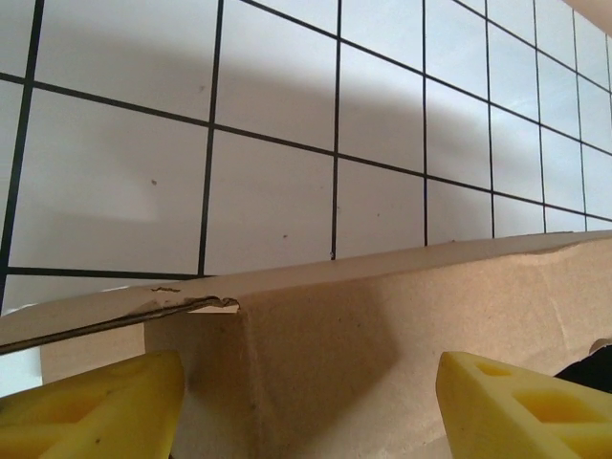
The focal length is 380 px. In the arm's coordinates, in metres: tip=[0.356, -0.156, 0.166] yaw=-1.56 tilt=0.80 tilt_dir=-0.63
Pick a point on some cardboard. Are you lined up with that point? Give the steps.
Cardboard: at (313, 362)
Spot straight below the gripper: (309, 369)
Offset right in the picture ≈ -0.002 m
Offset up in the picture ≈ 0.002 m
Picture right, in the arm's axes = (cos(yaw), sin(yaw)) = (cos(-1.56), sin(-1.56)) = (0.011, -1.000)
Picture up, in the arm's axes = (-sin(yaw), cos(yaw)) = (1.000, 0.011)
Move = offset right · picture right + offset up · picture up = -0.002 · (0.011, -1.000) + 0.002 · (1.000, 0.011) = (0.002, 0.002) m
Goal = tip + move = (0.356, -0.156) + (0.002, 0.002) = (0.358, -0.154) m
Distance to move = √(0.002² + 0.002²) = 0.003 m
Lined up (within 0.02 m)? 0.003 < 0.02, so yes
